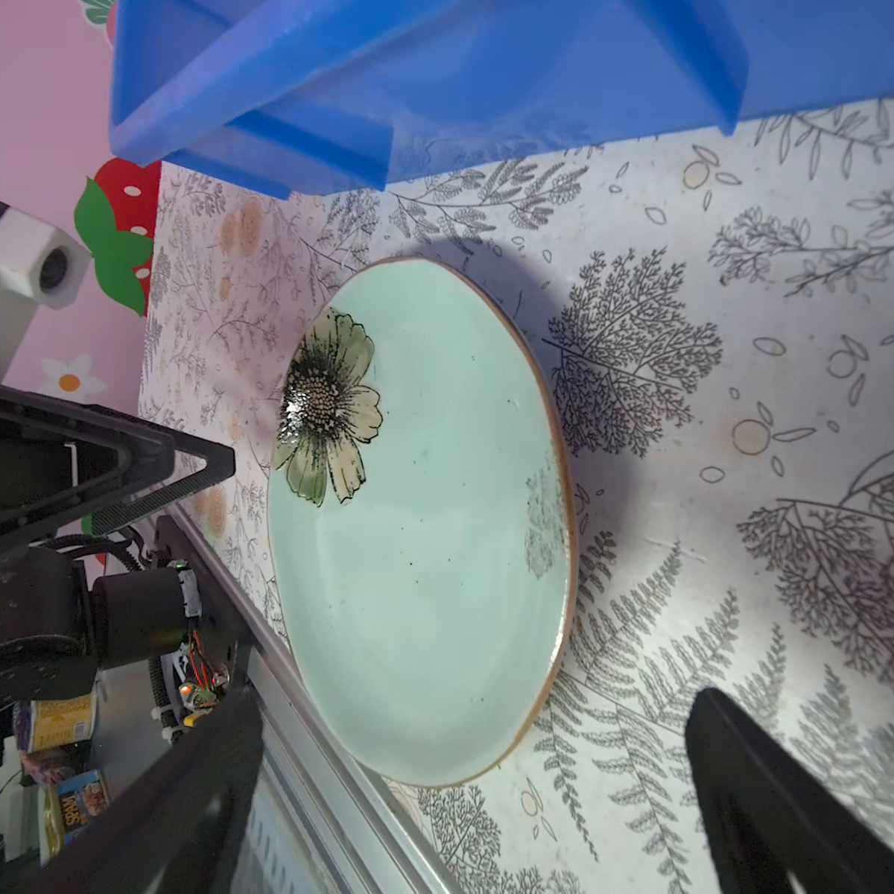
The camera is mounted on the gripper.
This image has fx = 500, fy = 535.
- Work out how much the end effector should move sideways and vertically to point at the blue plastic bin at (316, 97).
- Lining the jaws up with the blue plastic bin requires a translation of 1.9 inches to the left and 4.1 inches up.
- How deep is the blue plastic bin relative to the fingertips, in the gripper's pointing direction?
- Moving straight along its axis, the tool tip reaches the level of the blue plastic bin after 4.8 inches.
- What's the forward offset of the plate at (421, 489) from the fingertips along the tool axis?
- In the gripper's forward direction, the gap from the tips to the plate measures 4.6 inches.
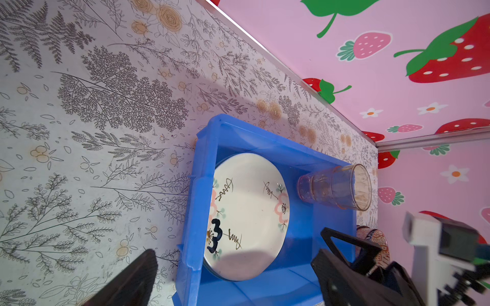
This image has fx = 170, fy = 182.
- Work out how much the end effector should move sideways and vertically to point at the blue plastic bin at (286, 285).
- Lining the jaws up with the blue plastic bin requires a translation of 3.6 inches to the right and 9.6 inches down.
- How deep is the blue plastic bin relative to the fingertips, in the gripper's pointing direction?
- Moving straight along its axis, the tool tip reaches the level of the blue plastic bin after 4.8 inches.
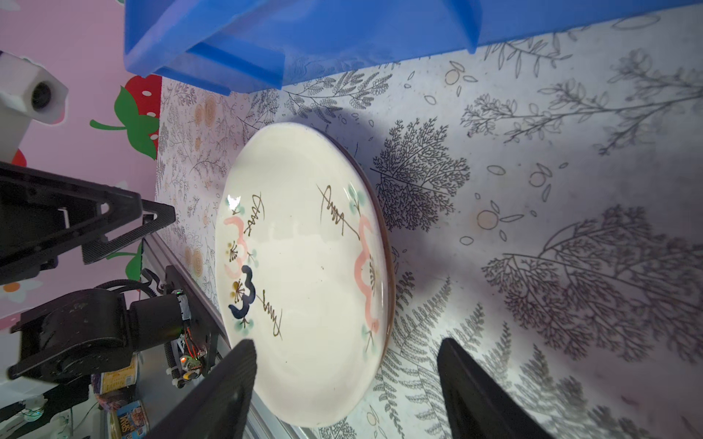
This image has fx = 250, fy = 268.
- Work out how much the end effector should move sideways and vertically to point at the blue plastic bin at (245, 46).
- Lining the jaws up with the blue plastic bin requires a translation of 2.3 inches to the left and 4.1 inches up.
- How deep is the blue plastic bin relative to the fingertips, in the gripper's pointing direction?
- Moving straight along its axis, the tool tip reaches the level of the blue plastic bin after 4.5 inches.
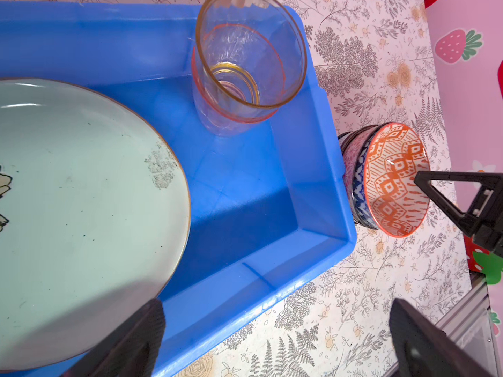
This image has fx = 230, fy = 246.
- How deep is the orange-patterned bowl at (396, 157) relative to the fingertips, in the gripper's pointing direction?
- Moving straight along its axis, the tool tip reaches the level of the orange-patterned bowl at (396, 157) after 8.5 inches.
